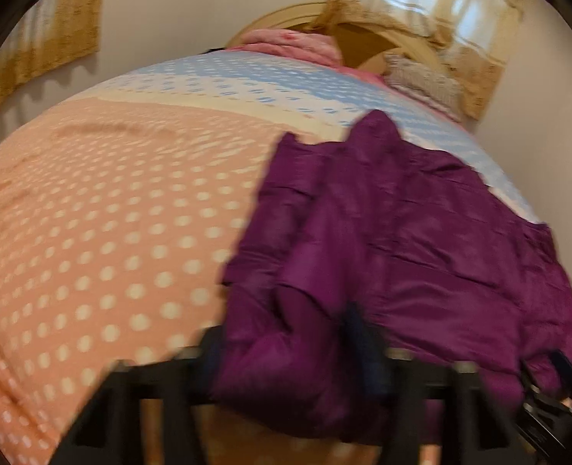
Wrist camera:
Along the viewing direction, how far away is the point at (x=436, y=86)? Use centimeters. I'd say 110 cm.
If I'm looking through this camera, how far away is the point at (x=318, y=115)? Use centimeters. The camera is 38 cm from the point at (x=318, y=115).
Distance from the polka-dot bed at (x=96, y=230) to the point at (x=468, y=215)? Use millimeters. I'd say 297 mm.
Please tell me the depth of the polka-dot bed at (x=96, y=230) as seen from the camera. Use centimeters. I'd estimate 14 cm.
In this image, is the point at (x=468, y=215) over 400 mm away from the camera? No
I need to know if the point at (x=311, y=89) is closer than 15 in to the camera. No
